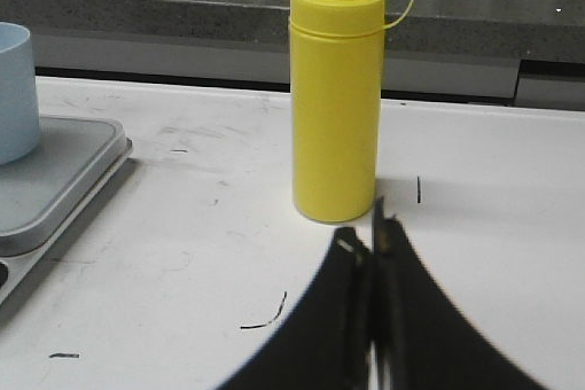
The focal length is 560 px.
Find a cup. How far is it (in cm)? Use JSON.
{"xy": [16, 106], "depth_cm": 38.5}
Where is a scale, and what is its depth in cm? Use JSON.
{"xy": [45, 188], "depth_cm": 37.6}
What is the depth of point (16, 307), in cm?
33.1
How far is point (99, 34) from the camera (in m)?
0.600
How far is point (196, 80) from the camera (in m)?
0.616
